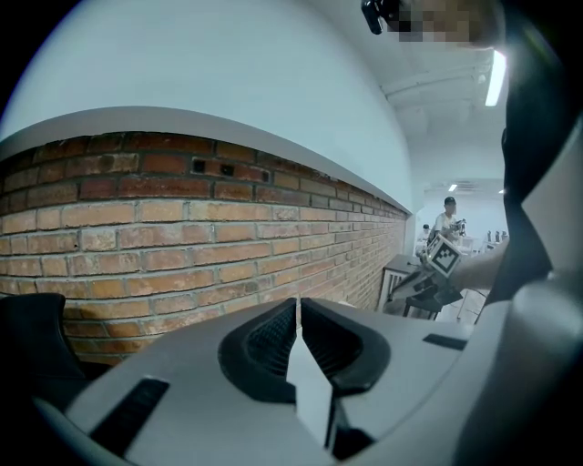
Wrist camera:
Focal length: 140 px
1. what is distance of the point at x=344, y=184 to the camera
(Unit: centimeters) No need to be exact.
71 cm.
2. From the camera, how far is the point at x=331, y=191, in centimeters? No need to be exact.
63 cm.
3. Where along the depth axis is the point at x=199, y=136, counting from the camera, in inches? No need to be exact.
11 in.
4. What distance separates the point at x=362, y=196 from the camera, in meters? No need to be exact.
0.85 m.
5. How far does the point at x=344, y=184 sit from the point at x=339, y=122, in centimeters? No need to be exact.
34 cm.
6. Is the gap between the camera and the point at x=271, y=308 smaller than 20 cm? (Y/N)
Y.
